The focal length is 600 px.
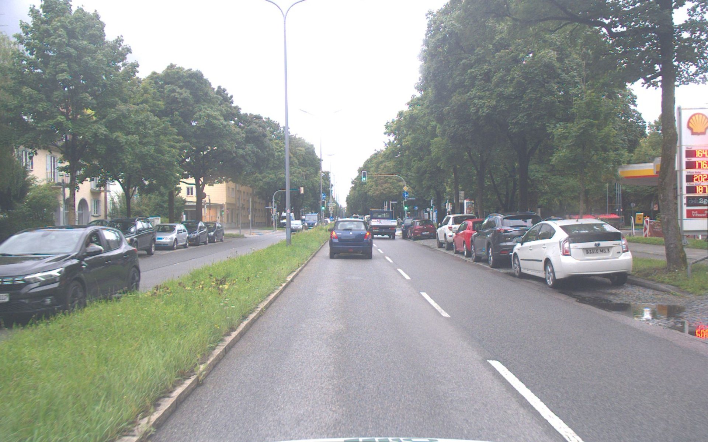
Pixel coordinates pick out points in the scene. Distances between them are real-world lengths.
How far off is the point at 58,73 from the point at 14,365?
23007 mm

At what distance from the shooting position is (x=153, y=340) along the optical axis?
5.27m

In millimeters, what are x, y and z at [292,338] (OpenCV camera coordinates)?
(-860, 1472, 7568)

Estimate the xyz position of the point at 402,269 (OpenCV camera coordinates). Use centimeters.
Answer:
(134, 153, 1853)

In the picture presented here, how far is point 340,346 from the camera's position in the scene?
23.7 ft

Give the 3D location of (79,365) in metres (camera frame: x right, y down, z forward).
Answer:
(-2.16, 1.09, 4.59)

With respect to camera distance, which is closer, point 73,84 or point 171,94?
point 73,84

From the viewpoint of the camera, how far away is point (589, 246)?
13.1 meters

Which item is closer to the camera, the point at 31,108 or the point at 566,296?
the point at 566,296

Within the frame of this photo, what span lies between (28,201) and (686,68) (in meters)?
35.6

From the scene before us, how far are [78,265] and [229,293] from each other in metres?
2.74

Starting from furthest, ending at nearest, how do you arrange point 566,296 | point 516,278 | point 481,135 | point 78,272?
point 481,135
point 516,278
point 566,296
point 78,272

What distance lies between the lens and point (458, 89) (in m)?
26.9

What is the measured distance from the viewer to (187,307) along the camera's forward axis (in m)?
7.65

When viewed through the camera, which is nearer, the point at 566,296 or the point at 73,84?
the point at 566,296

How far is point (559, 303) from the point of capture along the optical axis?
1117cm

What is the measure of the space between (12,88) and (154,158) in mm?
8817

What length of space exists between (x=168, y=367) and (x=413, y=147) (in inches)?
1460

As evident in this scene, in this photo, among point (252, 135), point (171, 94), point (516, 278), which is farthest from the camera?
point (252, 135)

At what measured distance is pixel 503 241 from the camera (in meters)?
18.7

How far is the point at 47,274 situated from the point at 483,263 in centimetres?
1475

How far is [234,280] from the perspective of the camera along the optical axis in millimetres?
11026

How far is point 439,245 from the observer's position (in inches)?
1259
